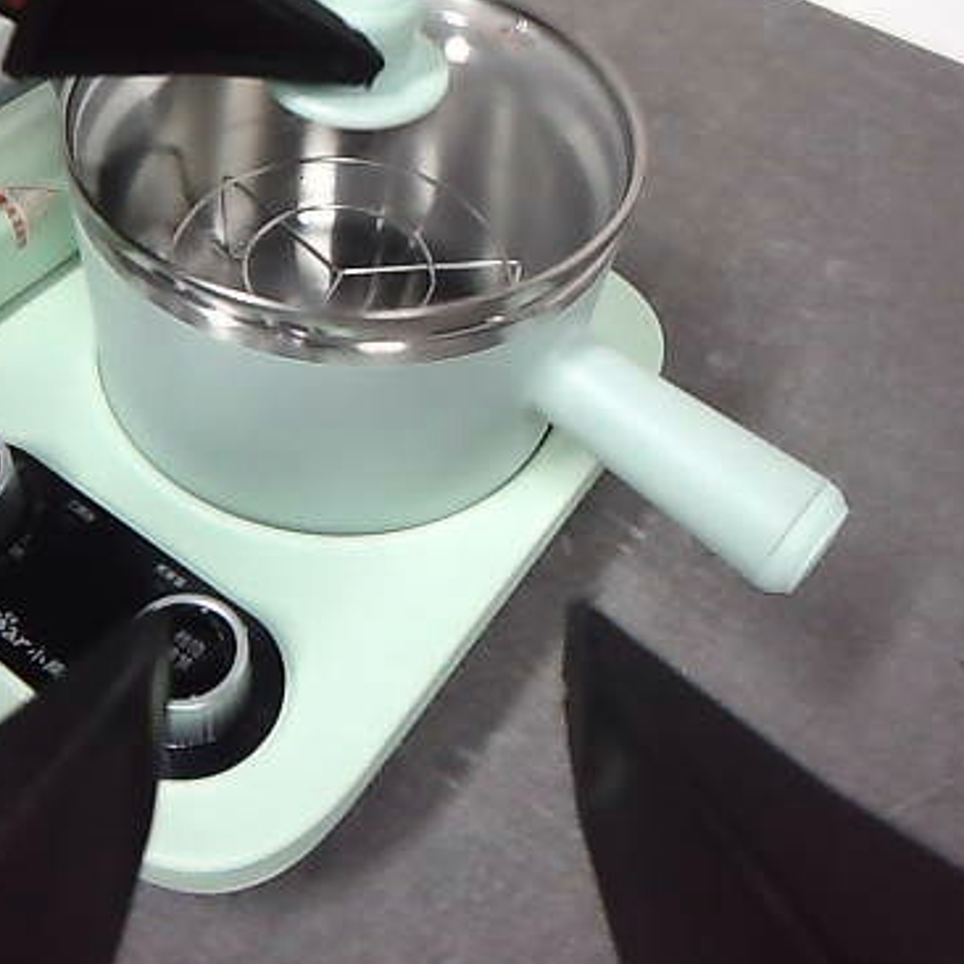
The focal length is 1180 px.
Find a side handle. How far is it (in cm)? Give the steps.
Position in the image: (744, 496)
Opposite edges: (565, 352), (820, 556)
Apparent size = √((820 − 565)² + (556 − 352)²) = 327 px
Physical size ≈ 8.1 cm
Depth = focal length × physical size / apparent size = 1180 × 8.1 / 327 = 29.2 cm
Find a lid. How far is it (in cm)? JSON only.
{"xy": [304, 227], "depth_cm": 37.1}
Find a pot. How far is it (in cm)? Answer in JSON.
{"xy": [399, 351], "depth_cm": 28.6}
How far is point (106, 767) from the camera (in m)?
0.098
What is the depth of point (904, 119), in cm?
58.9
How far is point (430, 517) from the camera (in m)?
0.344
